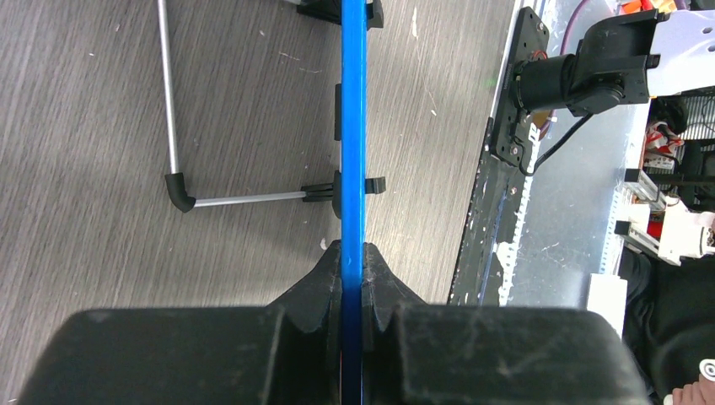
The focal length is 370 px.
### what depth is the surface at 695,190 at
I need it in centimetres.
Depth: 234.5 centimetres.

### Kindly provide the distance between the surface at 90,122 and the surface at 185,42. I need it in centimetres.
Best guess: 7.6 centimetres.

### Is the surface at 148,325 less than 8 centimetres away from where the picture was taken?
Yes

